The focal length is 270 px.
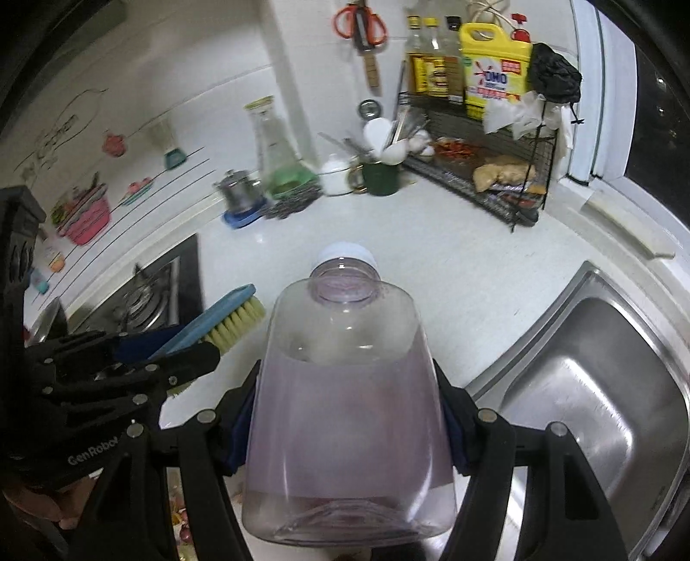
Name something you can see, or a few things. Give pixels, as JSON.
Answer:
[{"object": "sink", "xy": [604, 389]}, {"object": "clear bottle", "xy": [347, 410]}]

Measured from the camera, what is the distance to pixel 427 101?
18.07 inches

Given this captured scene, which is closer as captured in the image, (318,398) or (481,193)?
(318,398)

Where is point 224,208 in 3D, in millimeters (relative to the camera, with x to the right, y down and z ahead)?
(-361, -248, 661)

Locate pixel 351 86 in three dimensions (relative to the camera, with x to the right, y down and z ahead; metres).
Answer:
(0.004, -0.497, 0.476)

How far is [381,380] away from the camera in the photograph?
0.09m

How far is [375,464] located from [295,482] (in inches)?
0.96

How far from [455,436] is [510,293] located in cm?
32.2

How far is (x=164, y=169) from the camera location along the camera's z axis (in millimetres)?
512

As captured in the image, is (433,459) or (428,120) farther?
(428,120)

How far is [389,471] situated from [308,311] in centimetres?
7.0

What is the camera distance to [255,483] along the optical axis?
0.199 ft

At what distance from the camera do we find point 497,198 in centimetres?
41.0

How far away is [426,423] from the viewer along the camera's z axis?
76mm

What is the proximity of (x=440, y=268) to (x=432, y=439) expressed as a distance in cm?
33.8

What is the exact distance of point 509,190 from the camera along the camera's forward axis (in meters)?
0.39

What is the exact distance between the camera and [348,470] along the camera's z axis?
0.06 meters

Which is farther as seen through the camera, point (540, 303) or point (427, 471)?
point (540, 303)
